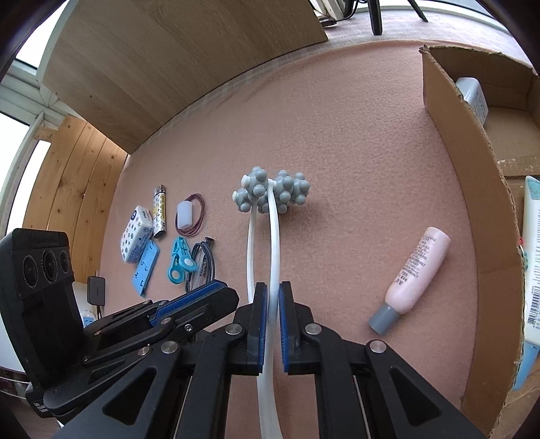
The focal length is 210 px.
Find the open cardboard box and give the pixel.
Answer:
(472,189)

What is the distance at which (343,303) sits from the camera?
0.130 meters

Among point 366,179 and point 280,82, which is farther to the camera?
point 280,82

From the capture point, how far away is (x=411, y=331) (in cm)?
10.1

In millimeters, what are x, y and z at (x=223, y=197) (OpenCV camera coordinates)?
(-49, -38, 210)

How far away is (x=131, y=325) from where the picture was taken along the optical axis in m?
0.114

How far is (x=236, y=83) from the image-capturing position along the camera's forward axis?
27.5 centimetres

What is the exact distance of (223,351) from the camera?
0.066m

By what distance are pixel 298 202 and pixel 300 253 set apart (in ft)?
0.125

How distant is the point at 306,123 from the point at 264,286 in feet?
0.517

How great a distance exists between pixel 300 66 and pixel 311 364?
30.2cm

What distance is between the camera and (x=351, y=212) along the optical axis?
0.466ft

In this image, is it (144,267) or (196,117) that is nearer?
(144,267)

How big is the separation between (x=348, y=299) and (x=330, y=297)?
0.013 metres

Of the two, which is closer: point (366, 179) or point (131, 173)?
point (366, 179)

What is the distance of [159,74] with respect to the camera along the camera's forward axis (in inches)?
10.26

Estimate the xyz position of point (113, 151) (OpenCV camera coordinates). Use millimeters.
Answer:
(-461, -243, 443)

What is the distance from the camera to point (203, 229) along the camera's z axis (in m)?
0.214

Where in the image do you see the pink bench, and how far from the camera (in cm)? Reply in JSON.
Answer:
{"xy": [337, 135], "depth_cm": 16.1}
